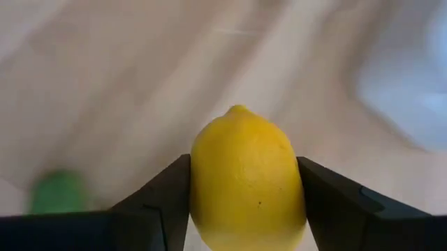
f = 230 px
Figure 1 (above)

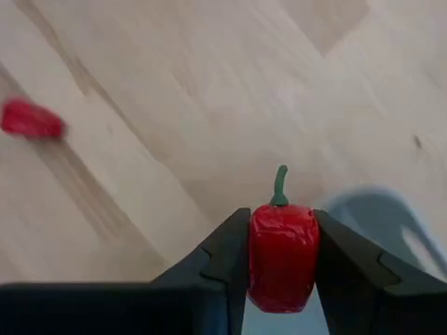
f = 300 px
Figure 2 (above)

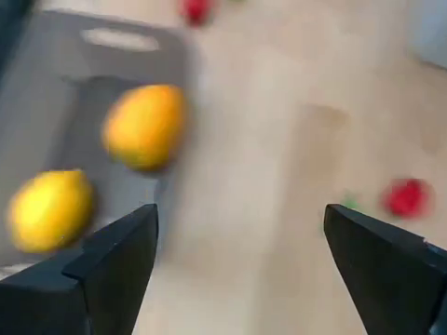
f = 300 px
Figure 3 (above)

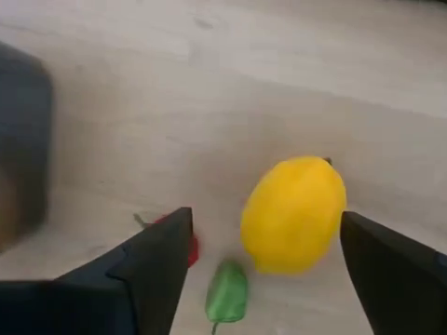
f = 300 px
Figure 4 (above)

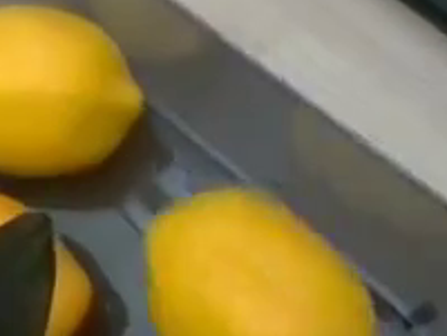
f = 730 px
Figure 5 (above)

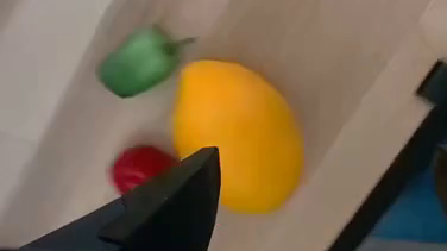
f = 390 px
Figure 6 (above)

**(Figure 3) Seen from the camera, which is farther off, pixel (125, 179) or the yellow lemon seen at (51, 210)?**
I think pixel (125, 179).

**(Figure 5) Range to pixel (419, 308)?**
The depth is 21.5 centimeters.

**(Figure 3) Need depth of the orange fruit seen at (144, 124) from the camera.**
22.6 centimeters, roughly.

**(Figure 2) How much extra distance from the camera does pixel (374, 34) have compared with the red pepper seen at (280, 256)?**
by 11.8 centimeters

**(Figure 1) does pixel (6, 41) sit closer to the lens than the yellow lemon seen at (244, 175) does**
no

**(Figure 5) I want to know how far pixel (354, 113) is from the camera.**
Its depth is about 23.6 centimeters.

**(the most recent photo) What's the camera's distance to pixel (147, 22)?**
That's 18.5 centimeters.

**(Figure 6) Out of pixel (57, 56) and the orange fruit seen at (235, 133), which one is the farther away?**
Pixel (57, 56) is deeper.

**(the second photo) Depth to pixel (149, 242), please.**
Approximately 23.7 centimeters.

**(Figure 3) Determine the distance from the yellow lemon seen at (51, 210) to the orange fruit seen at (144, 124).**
About 9.3 centimeters.

